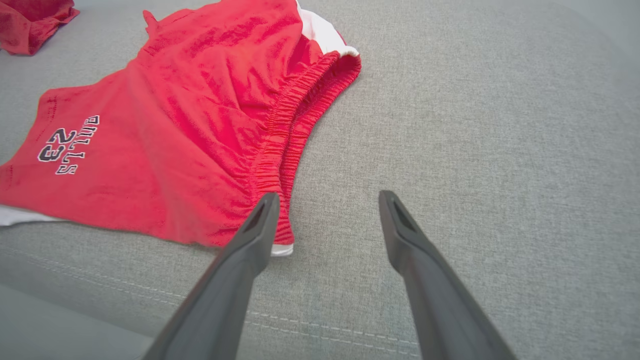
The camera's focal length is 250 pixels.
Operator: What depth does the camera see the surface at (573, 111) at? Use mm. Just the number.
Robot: 188
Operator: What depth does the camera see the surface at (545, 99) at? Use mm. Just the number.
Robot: 196
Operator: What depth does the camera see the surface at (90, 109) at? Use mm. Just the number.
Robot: 225
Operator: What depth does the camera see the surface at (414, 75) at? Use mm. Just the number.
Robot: 219
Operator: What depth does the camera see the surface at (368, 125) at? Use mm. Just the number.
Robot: 193
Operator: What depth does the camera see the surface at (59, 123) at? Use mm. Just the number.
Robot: 226
